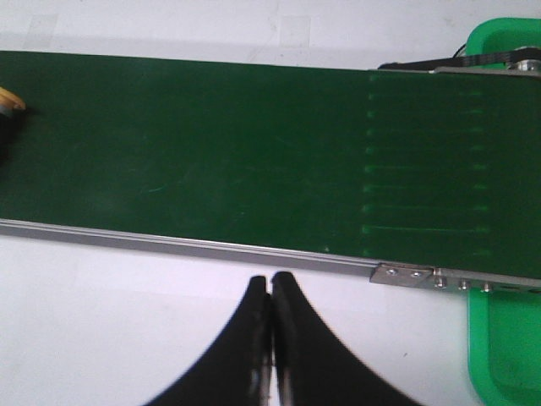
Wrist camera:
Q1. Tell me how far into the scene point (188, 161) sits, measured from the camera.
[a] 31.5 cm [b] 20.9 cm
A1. [a]

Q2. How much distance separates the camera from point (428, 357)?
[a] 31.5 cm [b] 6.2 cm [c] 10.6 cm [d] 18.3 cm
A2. [a]

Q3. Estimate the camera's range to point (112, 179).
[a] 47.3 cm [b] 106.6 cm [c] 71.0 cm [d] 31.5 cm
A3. [d]

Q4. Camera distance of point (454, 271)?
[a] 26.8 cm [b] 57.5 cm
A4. [a]

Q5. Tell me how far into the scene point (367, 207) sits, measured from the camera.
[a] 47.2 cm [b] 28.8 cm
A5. [b]

